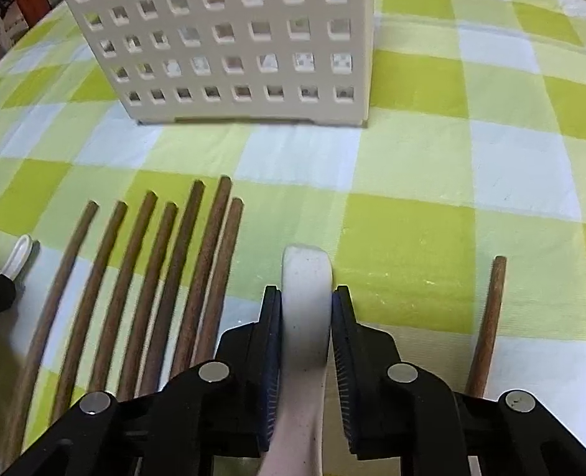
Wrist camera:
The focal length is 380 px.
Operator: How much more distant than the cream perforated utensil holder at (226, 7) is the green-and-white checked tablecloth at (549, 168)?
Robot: 2.3 cm
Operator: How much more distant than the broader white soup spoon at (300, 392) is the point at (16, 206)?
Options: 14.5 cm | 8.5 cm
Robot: 8.5 cm
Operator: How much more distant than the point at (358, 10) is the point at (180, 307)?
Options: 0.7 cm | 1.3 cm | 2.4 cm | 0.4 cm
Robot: 2.4 cm
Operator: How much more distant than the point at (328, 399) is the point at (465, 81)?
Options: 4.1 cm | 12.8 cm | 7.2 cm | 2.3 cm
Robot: 7.2 cm
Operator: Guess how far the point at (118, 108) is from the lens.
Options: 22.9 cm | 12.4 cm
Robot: 22.9 cm
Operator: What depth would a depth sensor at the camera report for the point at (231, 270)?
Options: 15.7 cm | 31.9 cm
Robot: 15.7 cm
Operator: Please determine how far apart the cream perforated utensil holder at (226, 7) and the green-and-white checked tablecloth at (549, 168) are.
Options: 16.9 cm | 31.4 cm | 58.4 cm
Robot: 16.9 cm
